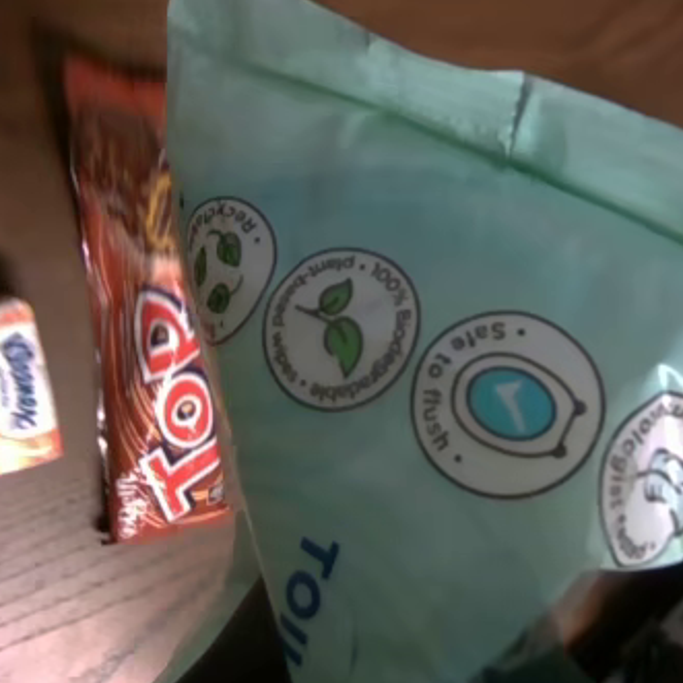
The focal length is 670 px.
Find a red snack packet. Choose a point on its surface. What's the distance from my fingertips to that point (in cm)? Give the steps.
Where the fingertips would meet: at (363, 560), depth ≈ 9.5 cm
Red snack packet: at (155, 401), depth ≈ 24.2 cm
Ahead = object depth - fingertip depth = 24.2 - 9.5 = 14.7 cm
Right of the fingertips ≈ -7.7 cm
Down from the fingertips ≈ -0.5 cm
Distance = √(ahead² + right² + down²) = √(14.7² + (-7.7)² + (-0.5)²) = 16.6 cm
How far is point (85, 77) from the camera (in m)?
0.22
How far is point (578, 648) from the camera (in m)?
0.46
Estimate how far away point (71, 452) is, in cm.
24.9
